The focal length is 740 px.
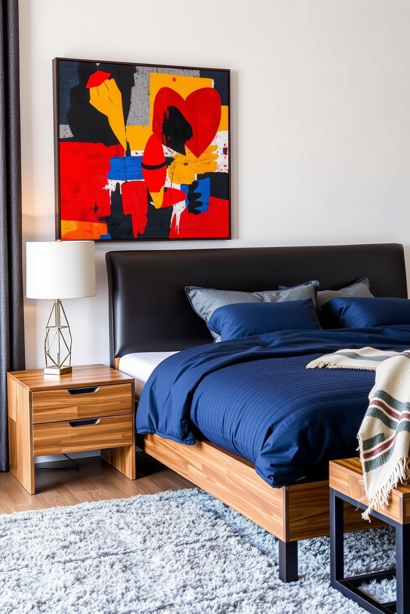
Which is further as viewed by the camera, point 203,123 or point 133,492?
point 203,123

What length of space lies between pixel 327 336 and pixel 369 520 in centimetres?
133

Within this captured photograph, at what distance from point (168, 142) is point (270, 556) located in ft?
8.19

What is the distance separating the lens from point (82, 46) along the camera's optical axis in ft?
13.4

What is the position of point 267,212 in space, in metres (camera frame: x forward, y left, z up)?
(4.66, -0.40, 0.60)

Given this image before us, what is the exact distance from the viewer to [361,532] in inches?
115

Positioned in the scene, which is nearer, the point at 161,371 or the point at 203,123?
the point at 161,371

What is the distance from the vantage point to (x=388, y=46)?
494cm

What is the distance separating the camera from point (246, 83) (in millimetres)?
4535

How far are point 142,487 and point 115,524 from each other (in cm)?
55

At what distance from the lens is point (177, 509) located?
324 centimetres

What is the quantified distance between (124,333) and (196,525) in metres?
1.36

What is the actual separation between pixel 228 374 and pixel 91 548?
85cm

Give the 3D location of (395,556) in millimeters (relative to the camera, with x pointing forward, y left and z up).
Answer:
(2646, -685, -897)

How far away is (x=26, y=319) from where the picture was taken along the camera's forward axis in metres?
4.05

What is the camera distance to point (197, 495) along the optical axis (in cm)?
345

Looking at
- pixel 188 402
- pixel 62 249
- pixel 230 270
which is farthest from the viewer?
pixel 230 270

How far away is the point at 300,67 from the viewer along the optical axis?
468 centimetres

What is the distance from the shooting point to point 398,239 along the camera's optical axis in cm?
510

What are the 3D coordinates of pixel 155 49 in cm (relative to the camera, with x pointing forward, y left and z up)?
(427, 29, 150)

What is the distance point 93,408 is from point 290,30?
8.80 ft

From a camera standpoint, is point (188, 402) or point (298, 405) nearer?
point (298, 405)

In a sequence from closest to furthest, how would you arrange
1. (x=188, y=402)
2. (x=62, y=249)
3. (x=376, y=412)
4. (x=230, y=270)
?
(x=376, y=412), (x=188, y=402), (x=62, y=249), (x=230, y=270)
